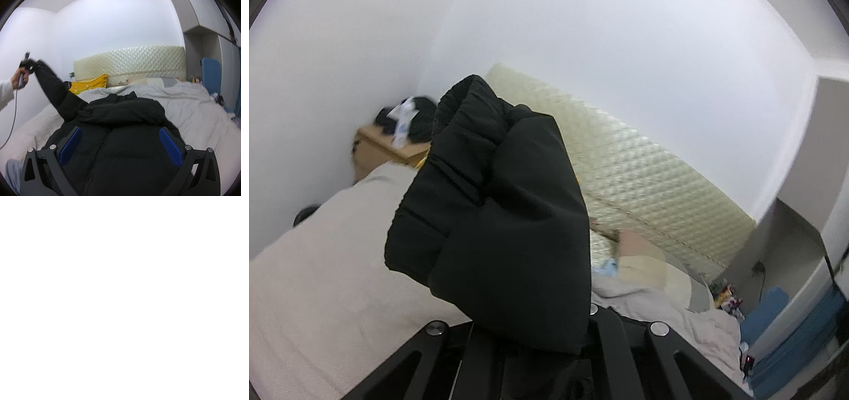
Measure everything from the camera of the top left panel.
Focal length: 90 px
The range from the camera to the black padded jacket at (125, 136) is 30.7cm.
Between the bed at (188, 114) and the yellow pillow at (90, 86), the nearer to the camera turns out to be the bed.
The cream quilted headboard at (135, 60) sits 111.1cm from the camera.
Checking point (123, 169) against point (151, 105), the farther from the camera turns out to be point (151, 105).
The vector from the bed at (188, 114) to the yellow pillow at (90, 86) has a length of 103.0cm.
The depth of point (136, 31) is 100.8cm.
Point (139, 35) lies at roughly 102.7cm from the camera.
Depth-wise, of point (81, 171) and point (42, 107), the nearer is point (81, 171).
